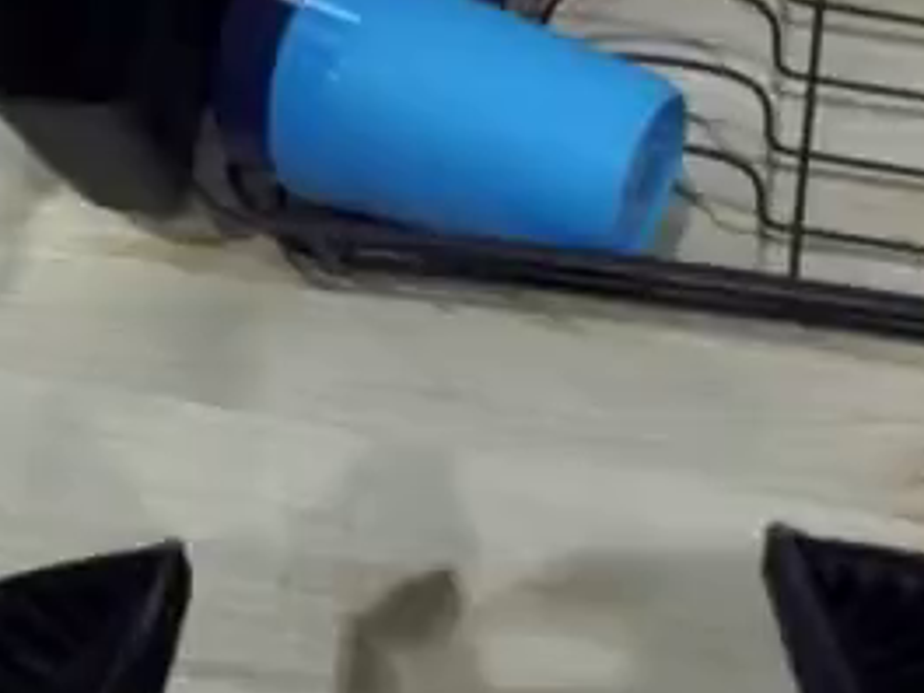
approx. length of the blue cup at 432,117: 0.13 meters
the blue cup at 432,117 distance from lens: 0.35 meters
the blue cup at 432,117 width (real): 0.06 meters
